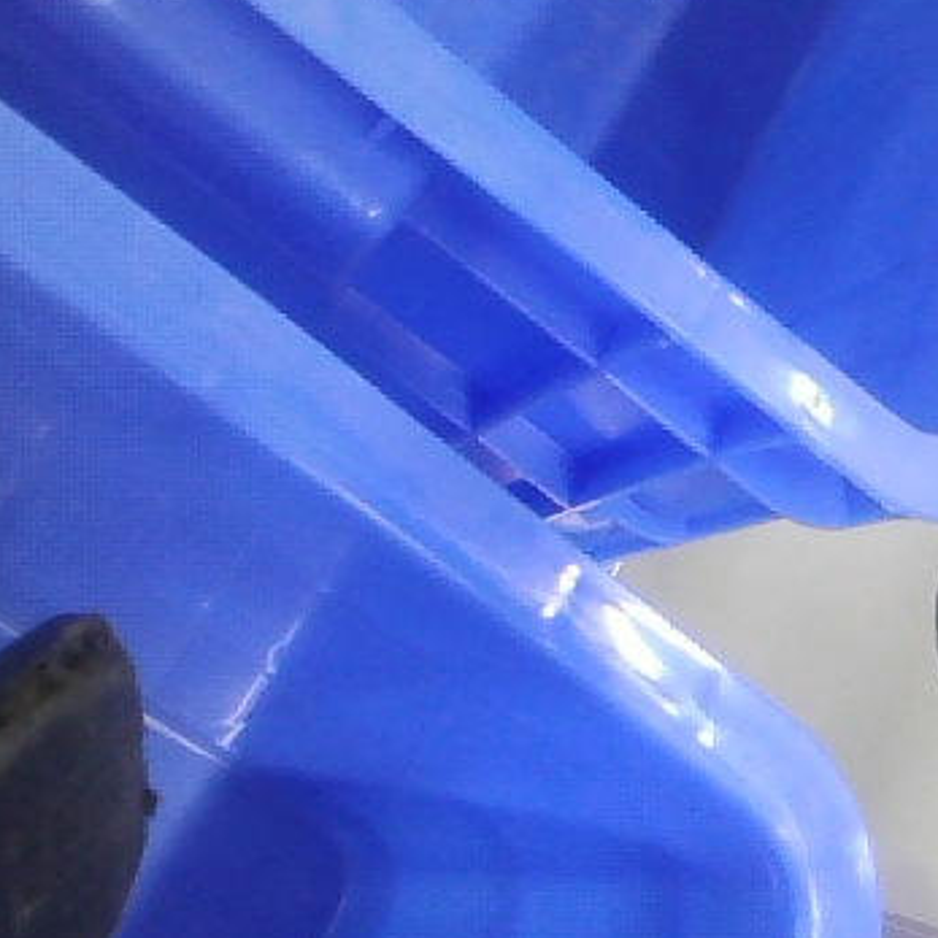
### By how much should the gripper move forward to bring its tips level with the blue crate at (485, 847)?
112 mm

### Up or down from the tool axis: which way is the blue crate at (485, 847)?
Down

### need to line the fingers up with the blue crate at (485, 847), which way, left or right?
Left

